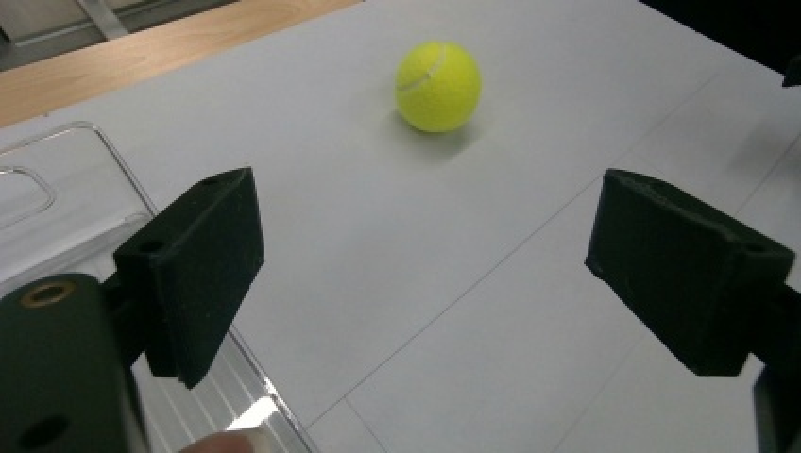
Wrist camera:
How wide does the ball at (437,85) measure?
62 millimeters
